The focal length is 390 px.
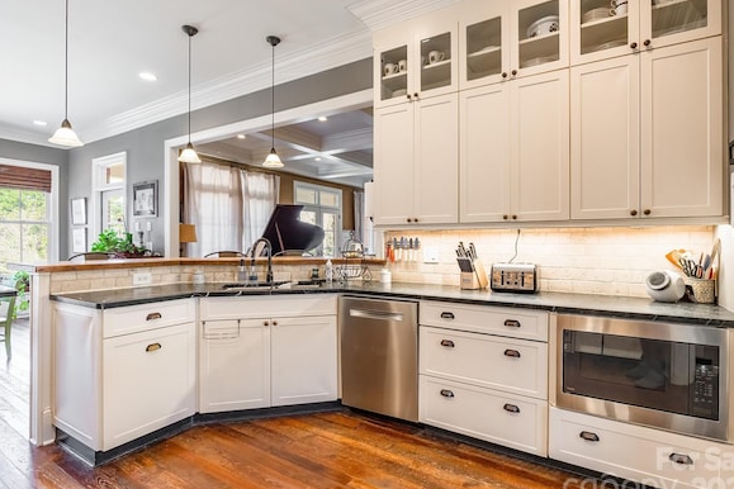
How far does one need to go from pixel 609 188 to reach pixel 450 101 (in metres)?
1.18

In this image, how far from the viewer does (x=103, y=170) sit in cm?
642

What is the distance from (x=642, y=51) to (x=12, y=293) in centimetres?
555

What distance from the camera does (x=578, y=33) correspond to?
2318 mm

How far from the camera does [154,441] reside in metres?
2.50

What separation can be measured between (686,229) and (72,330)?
3.68 m

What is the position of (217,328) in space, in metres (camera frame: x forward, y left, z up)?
(2.73, 1.02, -0.58)

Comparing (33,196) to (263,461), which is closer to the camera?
(263,461)

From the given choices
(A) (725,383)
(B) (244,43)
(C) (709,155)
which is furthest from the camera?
(B) (244,43)

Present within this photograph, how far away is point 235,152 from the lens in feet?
21.9

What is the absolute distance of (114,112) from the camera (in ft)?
18.3

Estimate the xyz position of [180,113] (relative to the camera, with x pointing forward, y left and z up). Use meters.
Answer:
(5.09, 2.33, 1.65)

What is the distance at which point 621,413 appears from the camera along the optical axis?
1910 millimetres

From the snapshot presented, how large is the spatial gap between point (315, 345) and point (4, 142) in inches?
259

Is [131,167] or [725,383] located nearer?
[725,383]

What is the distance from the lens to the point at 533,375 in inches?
84.7

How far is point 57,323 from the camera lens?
252 centimetres

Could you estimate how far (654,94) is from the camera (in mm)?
2101

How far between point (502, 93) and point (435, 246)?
122 cm

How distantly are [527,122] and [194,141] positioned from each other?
399 cm

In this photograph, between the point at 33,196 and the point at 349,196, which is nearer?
the point at 33,196

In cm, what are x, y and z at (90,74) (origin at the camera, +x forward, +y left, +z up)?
(434, 292, 180)

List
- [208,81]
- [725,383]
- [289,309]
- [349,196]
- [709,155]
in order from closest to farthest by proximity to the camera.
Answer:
[725,383]
[709,155]
[289,309]
[208,81]
[349,196]
